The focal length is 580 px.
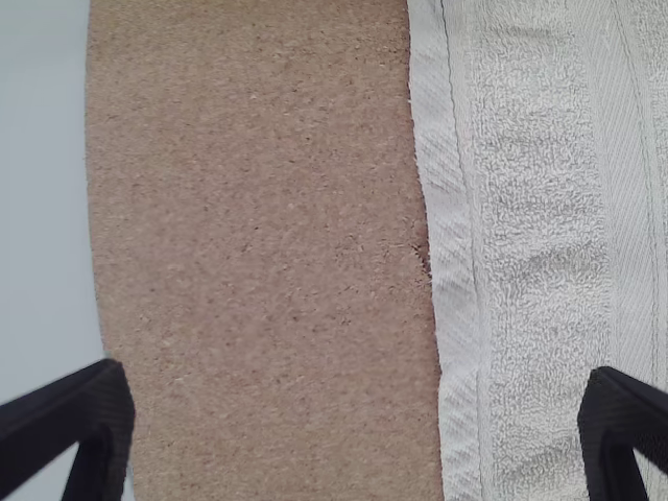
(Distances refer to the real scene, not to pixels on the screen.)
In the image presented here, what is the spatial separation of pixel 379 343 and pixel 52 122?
14.9 centimetres

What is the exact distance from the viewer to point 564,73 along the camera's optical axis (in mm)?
181

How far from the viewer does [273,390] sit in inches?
7.32

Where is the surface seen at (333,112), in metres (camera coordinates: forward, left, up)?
(0.183, 0.009, 0.049)

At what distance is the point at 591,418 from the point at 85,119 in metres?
0.19

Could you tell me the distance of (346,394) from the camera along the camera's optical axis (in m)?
0.19

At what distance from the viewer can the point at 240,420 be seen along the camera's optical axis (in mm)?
186

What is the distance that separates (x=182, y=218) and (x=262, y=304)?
40mm

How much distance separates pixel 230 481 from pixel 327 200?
0.10m

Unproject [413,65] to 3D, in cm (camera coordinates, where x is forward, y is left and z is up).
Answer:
(18.2, -1.8, 6.5)

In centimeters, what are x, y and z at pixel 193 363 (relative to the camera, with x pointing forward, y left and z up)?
(18.6, 5.6, -3.5)

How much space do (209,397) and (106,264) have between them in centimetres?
5.9

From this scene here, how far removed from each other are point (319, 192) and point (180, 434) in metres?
0.10

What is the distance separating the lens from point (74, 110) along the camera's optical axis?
7.35 inches

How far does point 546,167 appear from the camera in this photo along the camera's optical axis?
182mm

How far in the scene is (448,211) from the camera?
183 millimetres

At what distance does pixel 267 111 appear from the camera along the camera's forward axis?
7.24 inches

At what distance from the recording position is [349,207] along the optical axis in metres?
0.18
